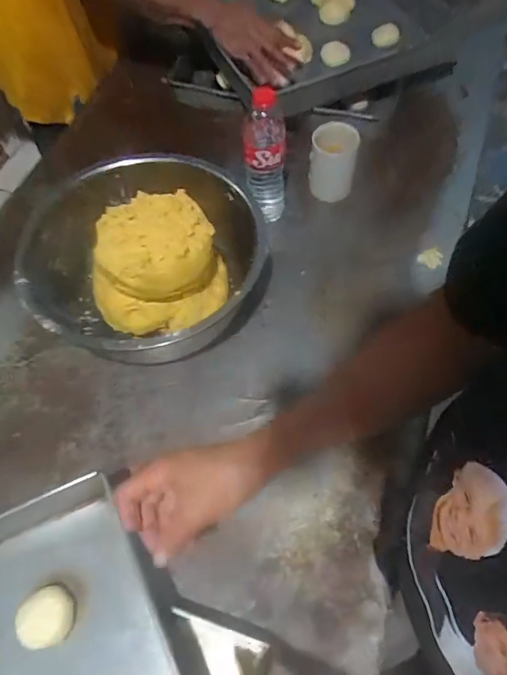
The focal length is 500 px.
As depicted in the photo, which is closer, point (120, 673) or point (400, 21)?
point (120, 673)

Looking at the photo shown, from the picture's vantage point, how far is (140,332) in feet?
2.479

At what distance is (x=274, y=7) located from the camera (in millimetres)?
1200

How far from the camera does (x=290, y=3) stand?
1.229 metres

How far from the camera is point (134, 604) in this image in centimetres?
54.1

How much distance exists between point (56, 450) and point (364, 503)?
1.395 feet

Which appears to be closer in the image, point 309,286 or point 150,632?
point 150,632

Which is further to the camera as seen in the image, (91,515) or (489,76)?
(489,76)

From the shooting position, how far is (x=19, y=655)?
0.522 metres

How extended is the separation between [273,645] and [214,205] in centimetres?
64.1

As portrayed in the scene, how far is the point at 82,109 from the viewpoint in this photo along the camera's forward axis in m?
1.148

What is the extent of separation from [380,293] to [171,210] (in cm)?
35.8

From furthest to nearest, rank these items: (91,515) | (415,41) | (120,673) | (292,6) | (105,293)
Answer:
1. (292,6)
2. (415,41)
3. (105,293)
4. (91,515)
5. (120,673)

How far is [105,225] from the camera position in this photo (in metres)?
0.708

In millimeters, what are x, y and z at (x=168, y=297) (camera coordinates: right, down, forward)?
(-124, -58, 730)

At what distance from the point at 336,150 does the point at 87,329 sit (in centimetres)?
51.3

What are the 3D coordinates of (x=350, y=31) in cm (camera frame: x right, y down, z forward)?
(19.9, -62.7, 104.2)

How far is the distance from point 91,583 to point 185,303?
1.268 ft

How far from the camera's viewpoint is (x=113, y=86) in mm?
1089

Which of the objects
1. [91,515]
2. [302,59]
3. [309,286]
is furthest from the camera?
[302,59]

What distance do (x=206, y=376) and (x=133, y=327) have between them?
5.25 inches

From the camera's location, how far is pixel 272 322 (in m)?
0.797

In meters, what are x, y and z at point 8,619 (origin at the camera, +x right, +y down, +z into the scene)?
(-0.268, 0.309, 0.539)
